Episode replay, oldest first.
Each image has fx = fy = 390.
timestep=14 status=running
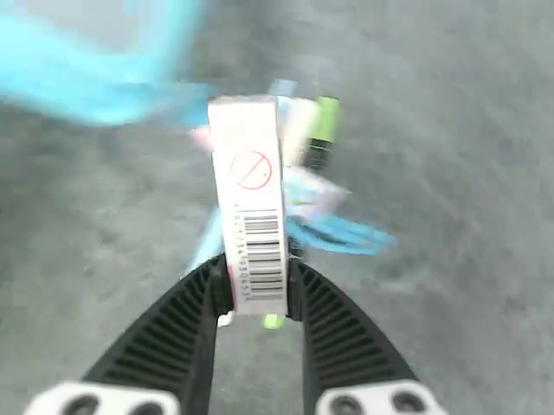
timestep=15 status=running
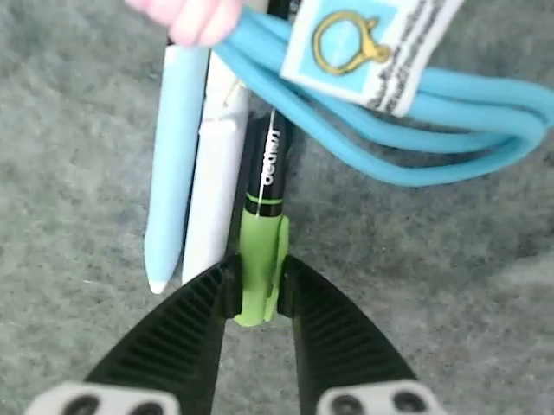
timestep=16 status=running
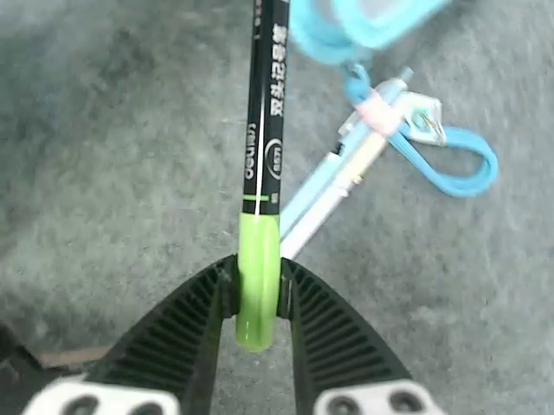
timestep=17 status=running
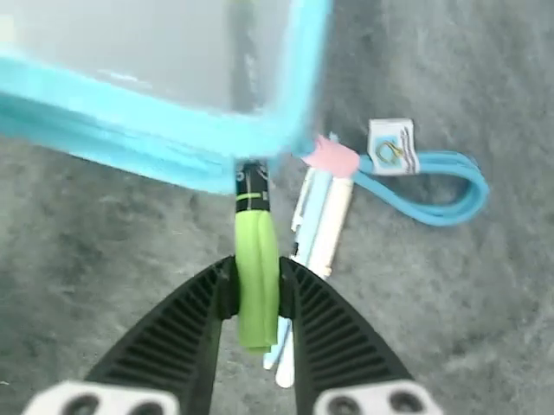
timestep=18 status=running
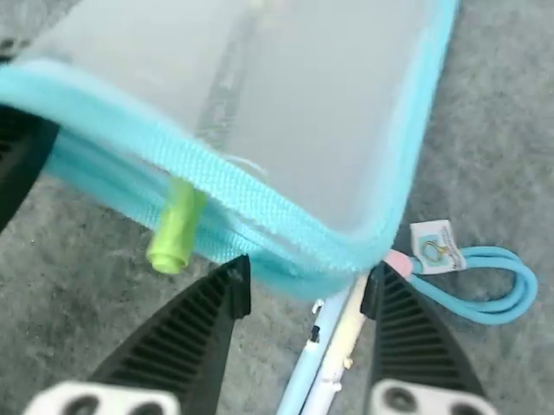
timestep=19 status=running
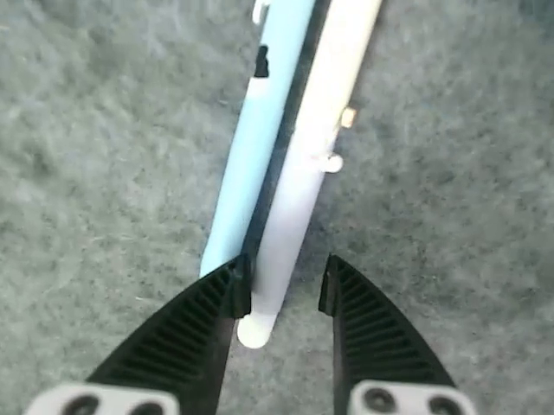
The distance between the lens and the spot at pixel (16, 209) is 120 millimetres.
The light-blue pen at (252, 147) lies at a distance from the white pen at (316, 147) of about 18 millimetres.
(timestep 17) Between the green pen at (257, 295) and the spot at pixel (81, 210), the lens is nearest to the green pen at (257, 295).
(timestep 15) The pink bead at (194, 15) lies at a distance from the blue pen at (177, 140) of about 33 millimetres.
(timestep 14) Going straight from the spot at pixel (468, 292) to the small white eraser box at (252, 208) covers 192 millimetres.
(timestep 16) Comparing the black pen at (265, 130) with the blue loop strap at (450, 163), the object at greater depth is the blue loop strap.
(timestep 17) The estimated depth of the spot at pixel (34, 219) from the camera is 228 millimetres.
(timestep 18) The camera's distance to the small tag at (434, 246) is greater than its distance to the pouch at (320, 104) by 32 millimetres.
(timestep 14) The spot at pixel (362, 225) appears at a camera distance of 241 millimetres.
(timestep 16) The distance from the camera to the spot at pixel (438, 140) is 256 millimetres.
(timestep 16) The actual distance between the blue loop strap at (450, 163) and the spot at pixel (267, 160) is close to 182 millimetres.
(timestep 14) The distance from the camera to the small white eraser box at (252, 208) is 113 millimetres.
